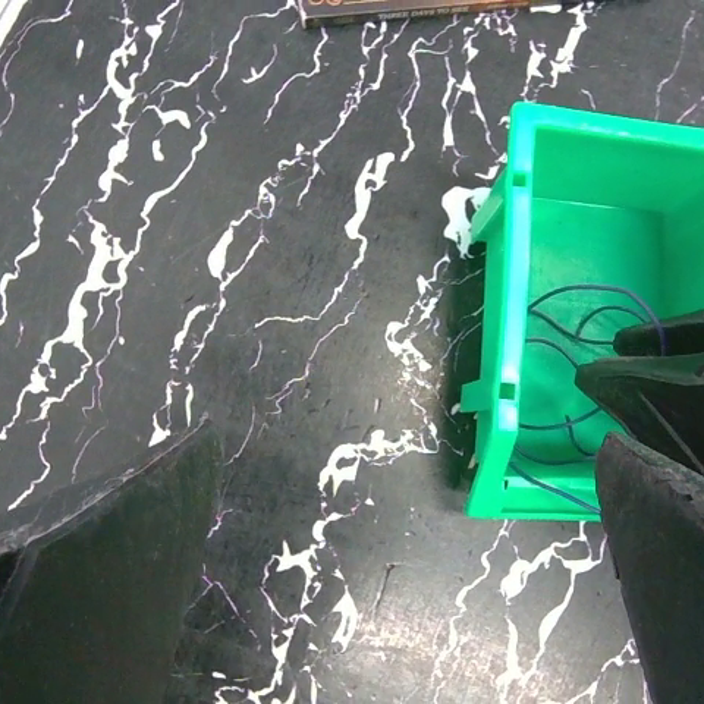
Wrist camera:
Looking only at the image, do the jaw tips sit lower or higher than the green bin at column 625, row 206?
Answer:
lower
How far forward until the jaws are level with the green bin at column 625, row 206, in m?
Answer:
0.205
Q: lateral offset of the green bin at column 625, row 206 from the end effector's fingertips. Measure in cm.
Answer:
11.9 to the right
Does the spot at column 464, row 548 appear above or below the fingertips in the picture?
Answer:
below
